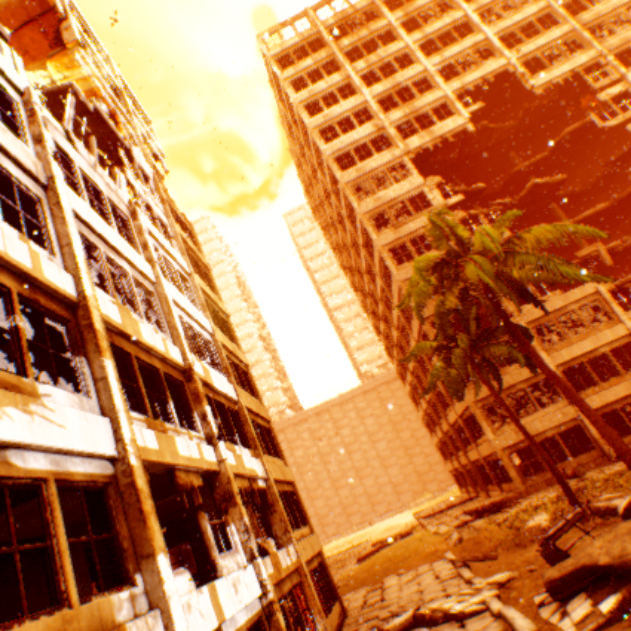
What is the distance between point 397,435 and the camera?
72.7 metres

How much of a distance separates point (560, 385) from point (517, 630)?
366 inches

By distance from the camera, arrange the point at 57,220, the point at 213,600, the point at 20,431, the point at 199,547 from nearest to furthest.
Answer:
the point at 20,431 → the point at 213,600 → the point at 57,220 → the point at 199,547

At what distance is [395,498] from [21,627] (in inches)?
2795

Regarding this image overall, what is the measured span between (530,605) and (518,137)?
3856 centimetres

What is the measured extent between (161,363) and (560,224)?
1579cm

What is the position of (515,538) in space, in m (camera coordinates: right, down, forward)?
(8.51, 9.67, 21.18)

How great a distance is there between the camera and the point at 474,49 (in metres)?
38.9

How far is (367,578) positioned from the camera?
26121 mm

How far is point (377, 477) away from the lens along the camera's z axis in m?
71.0

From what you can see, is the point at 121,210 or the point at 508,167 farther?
the point at 508,167

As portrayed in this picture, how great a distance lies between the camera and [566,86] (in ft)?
128

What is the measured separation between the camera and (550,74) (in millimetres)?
36801

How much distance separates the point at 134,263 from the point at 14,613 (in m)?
9.87

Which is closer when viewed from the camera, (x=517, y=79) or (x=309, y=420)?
(x=517, y=79)

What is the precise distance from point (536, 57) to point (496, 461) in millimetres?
29315

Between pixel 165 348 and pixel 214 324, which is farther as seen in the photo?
pixel 214 324

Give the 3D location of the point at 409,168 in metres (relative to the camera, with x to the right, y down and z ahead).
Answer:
(6.57, -10.60, 36.06)

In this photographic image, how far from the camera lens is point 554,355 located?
29844 millimetres

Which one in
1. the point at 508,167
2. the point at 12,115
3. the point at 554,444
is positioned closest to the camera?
the point at 12,115

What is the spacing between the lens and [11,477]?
5.07 m

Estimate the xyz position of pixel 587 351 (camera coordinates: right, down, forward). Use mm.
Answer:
(15669, 2187, 29689)

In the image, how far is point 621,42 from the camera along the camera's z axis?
36.8 meters
